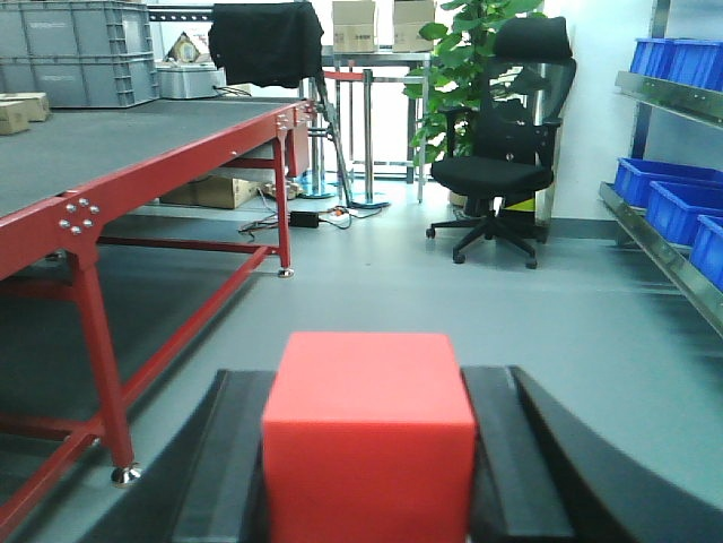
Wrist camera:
Depth-wise, pixel (153, 287) exceeds pixel (562, 353) by 37 centimetres.
